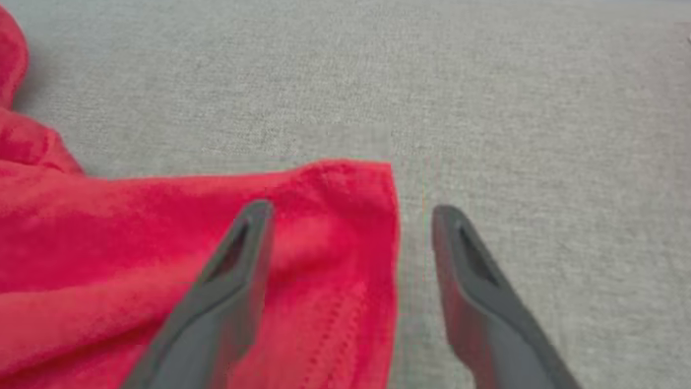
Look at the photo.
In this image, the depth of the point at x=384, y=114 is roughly 19.3cm.
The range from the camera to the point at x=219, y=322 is 7.8cm.
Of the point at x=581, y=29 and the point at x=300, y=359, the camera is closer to the point at x=300, y=359.
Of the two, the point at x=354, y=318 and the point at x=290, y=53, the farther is the point at x=290, y=53.
